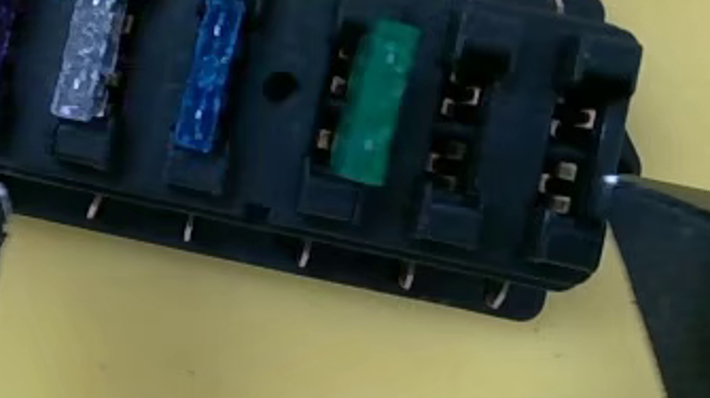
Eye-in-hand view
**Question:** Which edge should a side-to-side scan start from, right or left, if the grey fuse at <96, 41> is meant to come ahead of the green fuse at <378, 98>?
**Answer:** Left

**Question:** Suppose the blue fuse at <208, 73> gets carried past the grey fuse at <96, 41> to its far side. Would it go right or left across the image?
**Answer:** Left

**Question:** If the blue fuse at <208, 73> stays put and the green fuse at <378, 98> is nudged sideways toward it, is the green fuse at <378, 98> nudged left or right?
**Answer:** Left

